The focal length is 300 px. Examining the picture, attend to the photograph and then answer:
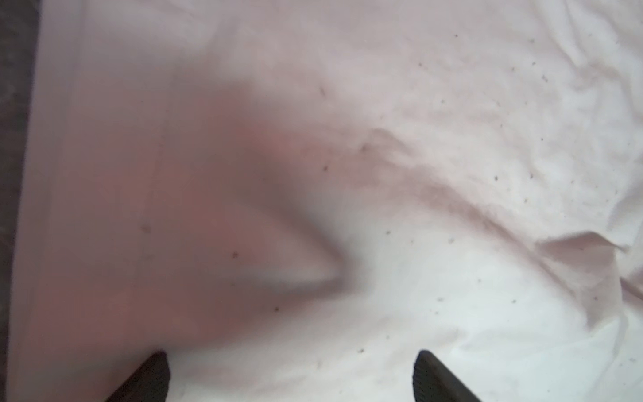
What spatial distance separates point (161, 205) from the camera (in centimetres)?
8.4

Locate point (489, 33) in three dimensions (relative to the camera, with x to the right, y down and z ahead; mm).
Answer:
(65, -61, 124)

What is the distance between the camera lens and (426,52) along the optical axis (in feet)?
0.368

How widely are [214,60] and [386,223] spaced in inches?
3.11

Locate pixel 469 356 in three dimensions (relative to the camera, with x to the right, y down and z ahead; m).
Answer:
(0.068, 0.068, 0.149)

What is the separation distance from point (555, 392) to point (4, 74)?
0.280m

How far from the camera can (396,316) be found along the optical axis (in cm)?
12.9

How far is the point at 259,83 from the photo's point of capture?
90mm

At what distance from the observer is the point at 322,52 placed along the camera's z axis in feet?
0.317

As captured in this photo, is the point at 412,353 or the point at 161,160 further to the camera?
the point at 412,353

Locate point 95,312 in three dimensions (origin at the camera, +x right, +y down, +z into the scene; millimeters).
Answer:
(-66, 30, 80)

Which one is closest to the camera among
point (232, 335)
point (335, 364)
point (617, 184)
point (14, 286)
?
point (14, 286)

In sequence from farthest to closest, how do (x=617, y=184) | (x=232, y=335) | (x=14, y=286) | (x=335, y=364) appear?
1. (x=617, y=184)
2. (x=335, y=364)
3. (x=232, y=335)
4. (x=14, y=286)

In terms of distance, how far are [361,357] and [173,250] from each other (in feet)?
0.281

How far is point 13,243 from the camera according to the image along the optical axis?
2.73 inches

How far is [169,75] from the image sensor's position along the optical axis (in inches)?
3.14

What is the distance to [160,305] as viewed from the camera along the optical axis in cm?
8.8

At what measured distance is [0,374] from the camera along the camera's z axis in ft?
0.236

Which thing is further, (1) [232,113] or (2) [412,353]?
(2) [412,353]

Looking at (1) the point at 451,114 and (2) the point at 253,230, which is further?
(1) the point at 451,114

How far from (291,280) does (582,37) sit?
16.8cm

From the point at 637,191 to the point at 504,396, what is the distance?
5.32 inches

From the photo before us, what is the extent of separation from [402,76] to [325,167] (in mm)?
41
